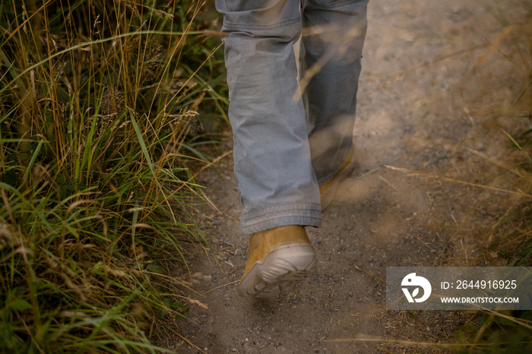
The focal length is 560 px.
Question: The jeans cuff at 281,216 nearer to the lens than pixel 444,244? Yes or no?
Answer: Yes.

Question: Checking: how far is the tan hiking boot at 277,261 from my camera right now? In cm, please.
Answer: 118.0cm.

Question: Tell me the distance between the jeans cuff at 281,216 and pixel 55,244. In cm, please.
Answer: 48.8cm.

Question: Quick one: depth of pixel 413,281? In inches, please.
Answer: 57.9in.

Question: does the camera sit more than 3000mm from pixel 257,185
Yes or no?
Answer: No.

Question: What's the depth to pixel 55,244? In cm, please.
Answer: 119.1cm.

